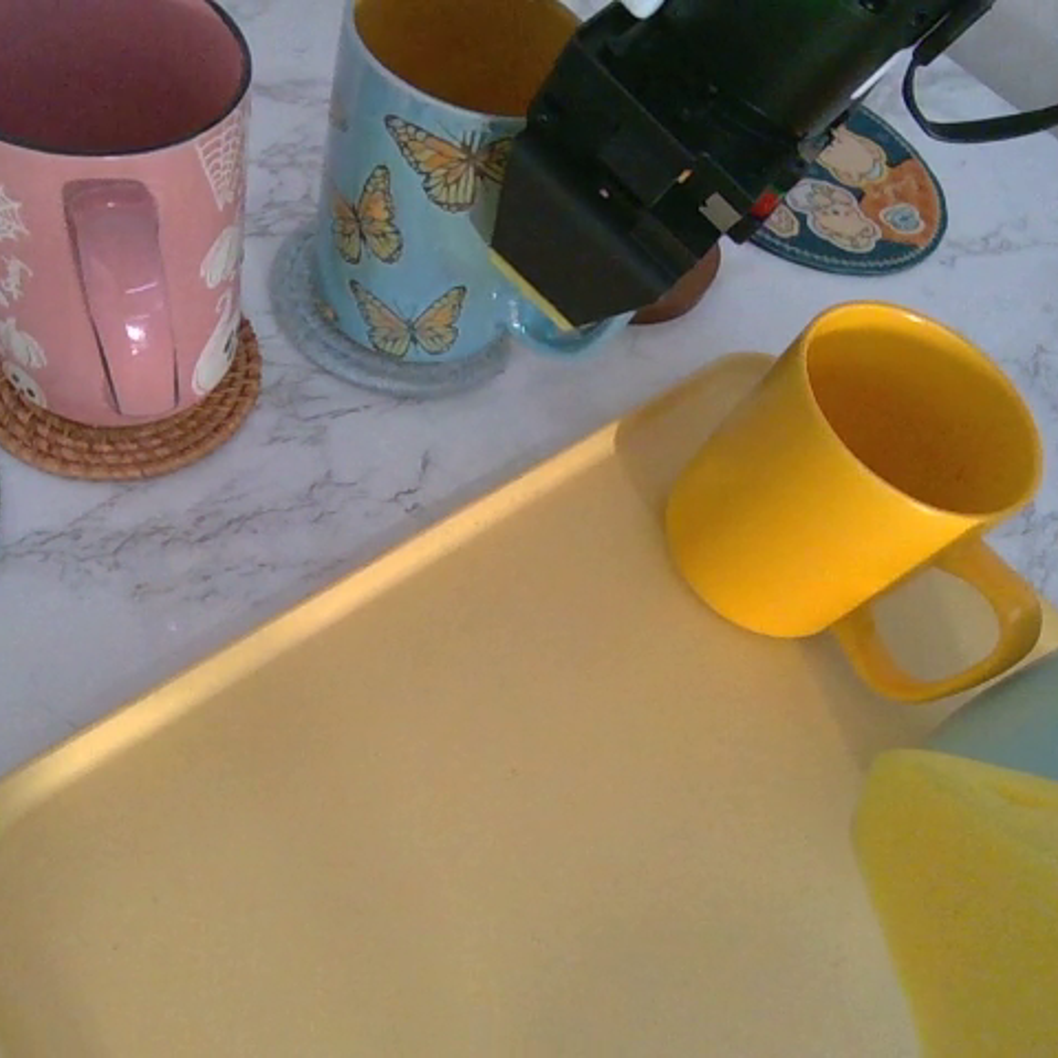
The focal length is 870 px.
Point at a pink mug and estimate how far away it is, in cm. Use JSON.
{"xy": [80, 120], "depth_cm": 27.1}
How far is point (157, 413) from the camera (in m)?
0.29
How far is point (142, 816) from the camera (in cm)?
24.6
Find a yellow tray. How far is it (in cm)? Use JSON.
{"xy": [497, 803], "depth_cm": 26.8}
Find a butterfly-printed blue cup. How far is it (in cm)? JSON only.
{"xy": [408, 307], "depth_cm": 31.4}
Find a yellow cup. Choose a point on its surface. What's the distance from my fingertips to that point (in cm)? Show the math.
Where the fingertips would meet: pixel (422, 794), depth ≈ 9.5 cm
Yellow cup: pixel (884, 446), depth ≈ 30.7 cm
Ahead = object depth - fingertip depth = 30.7 - 9.5 = 21.2 cm
Right of the fingertips ≈ 16.8 cm
Down from the fingertips ≈ -5.8 cm
Total distance = √(ahead² + right² + down²) = √(21.2² + 16.8² + (-5.8)²) = 27.7 cm
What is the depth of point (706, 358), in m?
0.39
